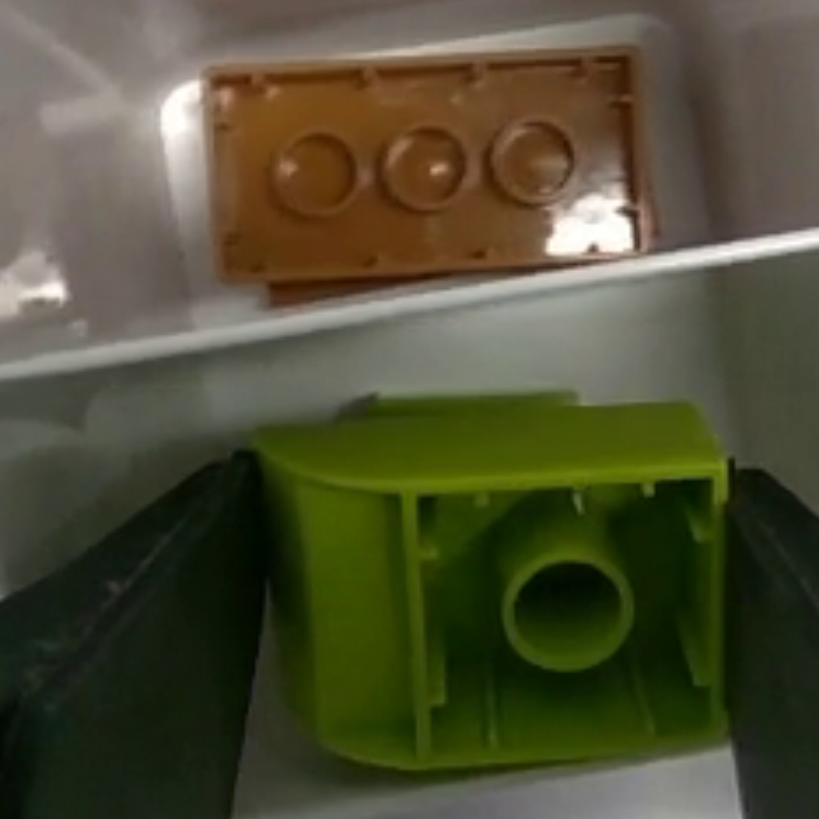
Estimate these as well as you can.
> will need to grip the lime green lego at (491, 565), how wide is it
4.5 centimetres
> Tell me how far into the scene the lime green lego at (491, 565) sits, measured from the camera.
13.3 centimetres
